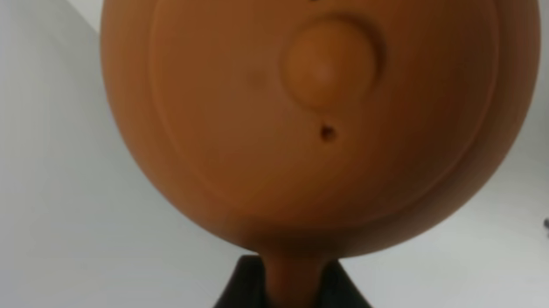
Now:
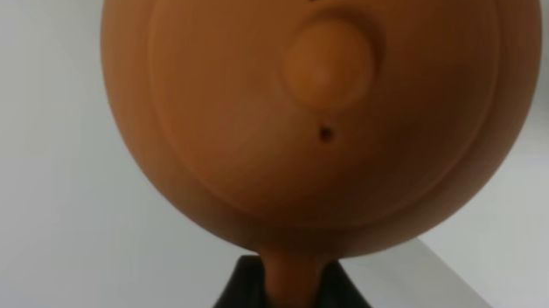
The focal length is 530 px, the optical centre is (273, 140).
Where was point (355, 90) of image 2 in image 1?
moved
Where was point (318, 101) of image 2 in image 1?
moved
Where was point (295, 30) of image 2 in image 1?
moved
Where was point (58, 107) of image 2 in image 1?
out of view
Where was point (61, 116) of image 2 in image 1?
out of view
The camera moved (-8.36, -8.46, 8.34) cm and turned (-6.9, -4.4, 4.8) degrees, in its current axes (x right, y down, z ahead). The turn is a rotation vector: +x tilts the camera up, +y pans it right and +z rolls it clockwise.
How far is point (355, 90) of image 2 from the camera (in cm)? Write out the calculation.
Match in image 1: it moved, so can't triangulate
Depth by eye ~ 8.4 cm
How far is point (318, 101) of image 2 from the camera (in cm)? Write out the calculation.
Match in image 1: it moved, so can't triangulate
Depth by eye ~ 8.4 cm
